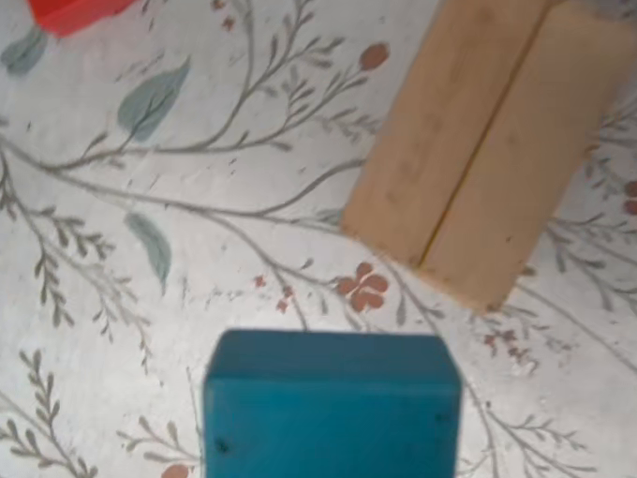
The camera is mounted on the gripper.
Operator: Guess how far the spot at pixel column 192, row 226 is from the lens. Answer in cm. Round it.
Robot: Depth: 21 cm.
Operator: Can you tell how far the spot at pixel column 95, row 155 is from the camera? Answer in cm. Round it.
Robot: 21 cm from the camera.
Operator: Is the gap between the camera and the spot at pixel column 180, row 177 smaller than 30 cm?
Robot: yes
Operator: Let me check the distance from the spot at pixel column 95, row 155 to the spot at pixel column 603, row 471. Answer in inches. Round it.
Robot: Looks like 8 in.
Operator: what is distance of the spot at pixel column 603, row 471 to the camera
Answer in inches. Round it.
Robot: Close to 8 in.
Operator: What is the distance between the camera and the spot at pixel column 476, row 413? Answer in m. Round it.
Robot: Close to 0.20 m.
